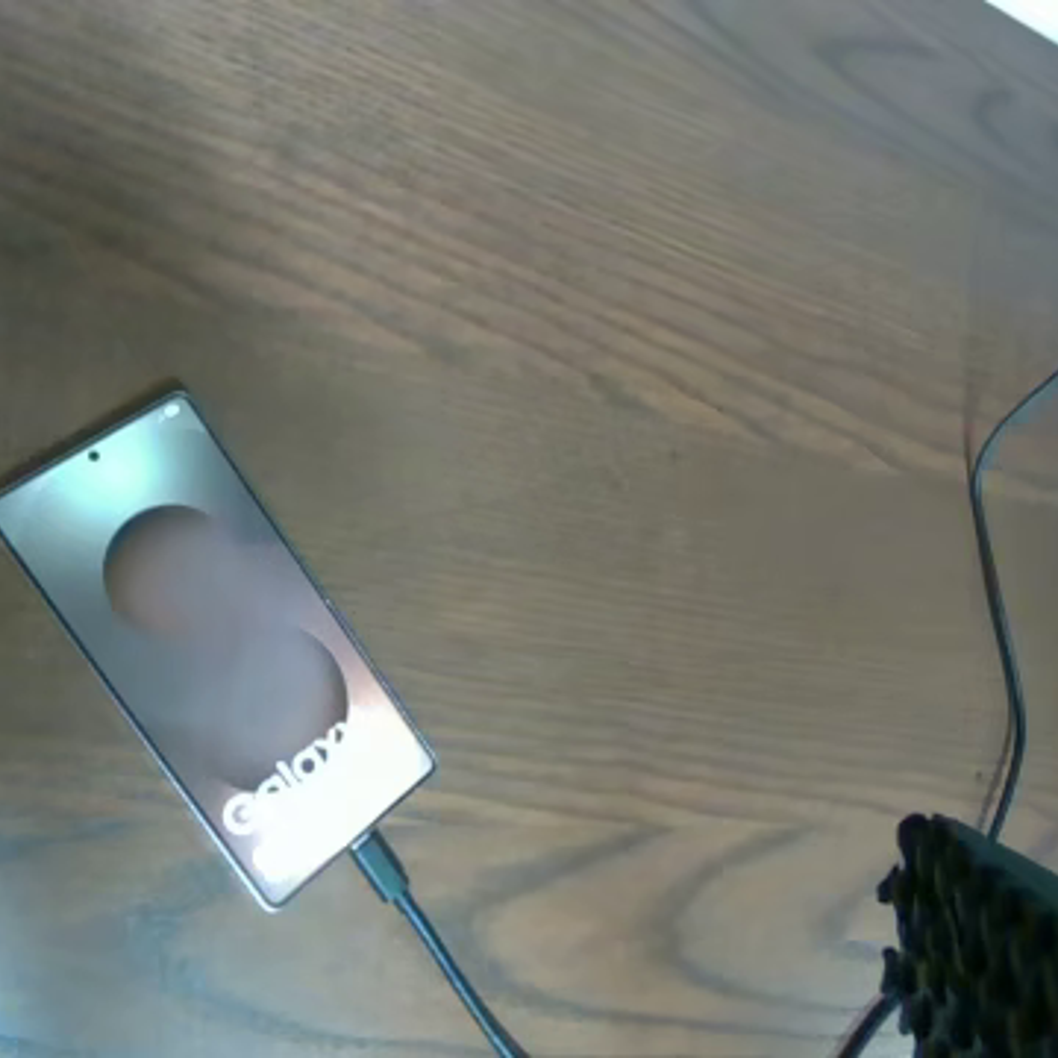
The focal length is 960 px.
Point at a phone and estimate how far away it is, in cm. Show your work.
Pixel: (201, 621)
Opposite edges: (80, 445), (355, 841)
Apparent size = sqrt((355 - 80)^2 + (841 - 445)^2) = 482 px
Real size: about 16.3 cm
Distance from the camera = focal length * real size / apparent size = 960 * 16.3 / 482 = 32.5 cm
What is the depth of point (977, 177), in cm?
59.0
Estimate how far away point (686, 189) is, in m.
0.470
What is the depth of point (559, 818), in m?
0.379
